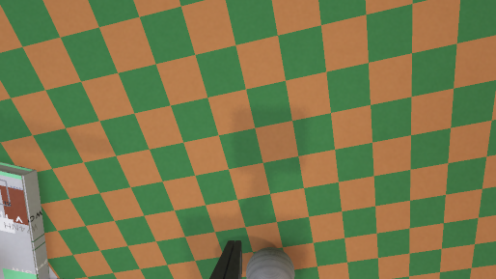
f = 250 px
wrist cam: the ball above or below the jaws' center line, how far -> Down: 7.4 cm
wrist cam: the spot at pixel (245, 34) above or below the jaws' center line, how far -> Up: 9.6 cm
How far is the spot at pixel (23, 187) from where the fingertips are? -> ~20.2 cm
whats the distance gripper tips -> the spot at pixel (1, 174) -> ~21.3 cm
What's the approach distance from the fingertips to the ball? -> ~6.4 cm
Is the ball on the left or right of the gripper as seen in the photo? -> Right
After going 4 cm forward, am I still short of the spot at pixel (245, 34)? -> Yes
